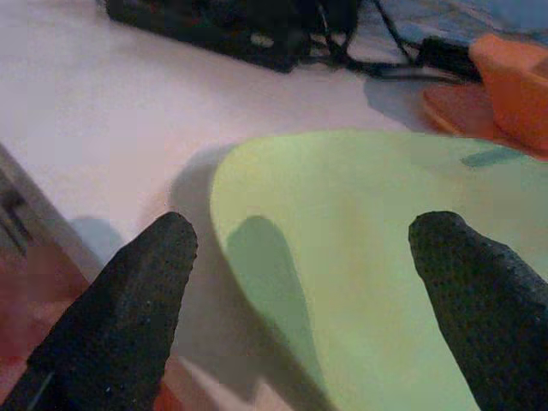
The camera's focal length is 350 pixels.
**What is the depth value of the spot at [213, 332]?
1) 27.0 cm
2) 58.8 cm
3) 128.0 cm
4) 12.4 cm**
4

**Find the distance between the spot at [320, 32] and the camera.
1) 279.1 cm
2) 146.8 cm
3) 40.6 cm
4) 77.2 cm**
3

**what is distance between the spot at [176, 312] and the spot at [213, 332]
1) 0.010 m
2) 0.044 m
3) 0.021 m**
2

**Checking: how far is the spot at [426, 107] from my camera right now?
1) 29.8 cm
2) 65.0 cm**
1

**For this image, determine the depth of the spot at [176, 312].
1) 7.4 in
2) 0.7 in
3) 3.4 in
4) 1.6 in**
3

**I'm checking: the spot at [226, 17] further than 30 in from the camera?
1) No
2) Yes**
1

